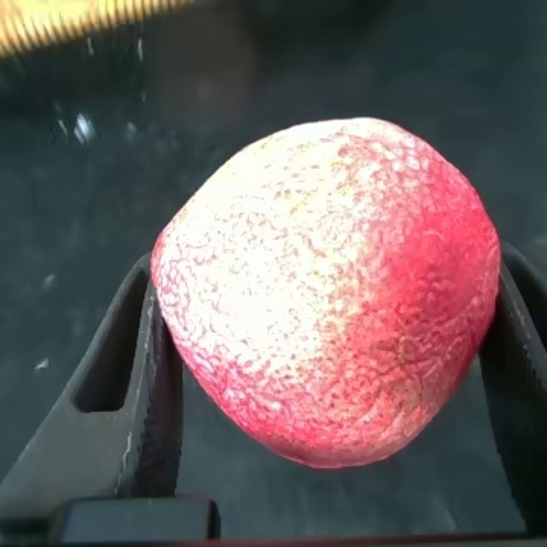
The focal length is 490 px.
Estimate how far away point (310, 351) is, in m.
0.082
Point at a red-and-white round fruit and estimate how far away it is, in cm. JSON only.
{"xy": [327, 263], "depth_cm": 8.3}
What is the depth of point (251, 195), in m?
0.090
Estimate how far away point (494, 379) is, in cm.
10.0
